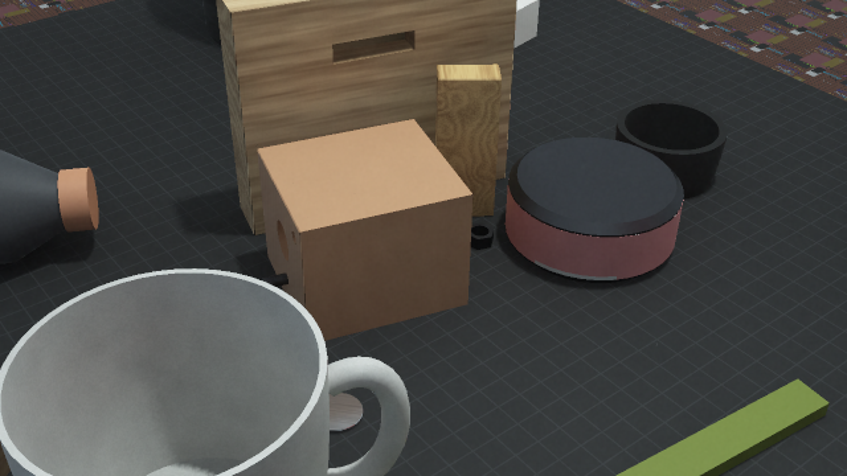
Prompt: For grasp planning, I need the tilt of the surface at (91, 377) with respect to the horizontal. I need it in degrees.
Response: 87 degrees

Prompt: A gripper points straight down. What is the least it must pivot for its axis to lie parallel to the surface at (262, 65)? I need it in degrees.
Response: 0 degrees

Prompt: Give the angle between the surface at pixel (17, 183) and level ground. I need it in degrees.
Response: 40 degrees

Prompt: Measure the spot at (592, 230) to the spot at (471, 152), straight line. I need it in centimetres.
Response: 7.7cm

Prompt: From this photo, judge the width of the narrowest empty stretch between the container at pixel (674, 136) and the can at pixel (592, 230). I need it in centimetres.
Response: 0.5cm

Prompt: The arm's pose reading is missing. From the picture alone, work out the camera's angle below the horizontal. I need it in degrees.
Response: 36 degrees

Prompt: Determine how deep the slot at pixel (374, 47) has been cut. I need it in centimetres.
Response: 1.2cm

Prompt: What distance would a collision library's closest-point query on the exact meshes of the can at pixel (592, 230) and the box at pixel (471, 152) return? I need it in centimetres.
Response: 0.8cm

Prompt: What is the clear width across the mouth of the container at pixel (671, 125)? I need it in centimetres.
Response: 5.0cm

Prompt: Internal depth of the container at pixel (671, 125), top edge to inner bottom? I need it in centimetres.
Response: 2.8cm

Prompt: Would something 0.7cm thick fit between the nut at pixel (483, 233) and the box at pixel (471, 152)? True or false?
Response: True

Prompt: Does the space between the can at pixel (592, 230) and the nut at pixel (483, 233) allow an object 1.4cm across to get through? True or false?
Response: False

